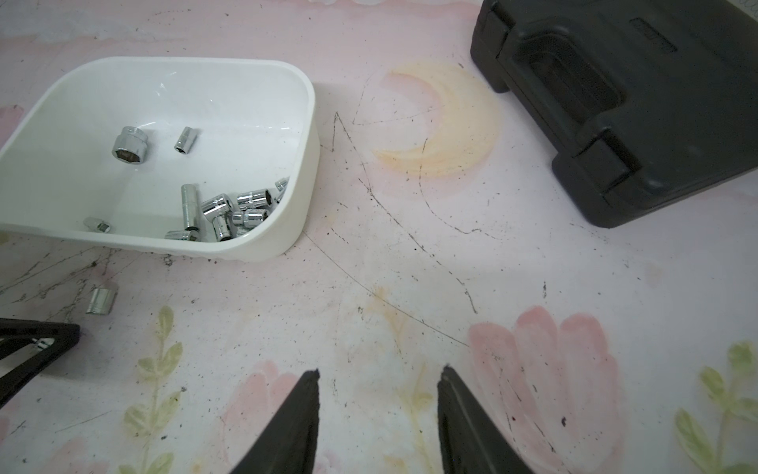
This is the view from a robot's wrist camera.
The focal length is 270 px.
**Question:** How far is the small chrome socket at pixel (130, 147) displaced sideways from the gripper fingers? Answer in a sentence.
**Answer:** The left/right gap between the gripper fingers and the small chrome socket at pixel (130, 147) measures 0.248 meters to the left.

**Question:** To center the gripper's aim on the small chrome socket at pixel (130, 147), which vertical direction in the camera picture? Answer in a sentence.
**Answer:** In the wrist camera frame, the gripper points at the small chrome socket at pixel (130, 147) by going up.

**Question:** Please tell me the depth of the small chrome socket at pixel (130, 147) as seen from the camera. Answer in a sentence.
**Answer:** The depth of the small chrome socket at pixel (130, 147) is 0.267 meters.

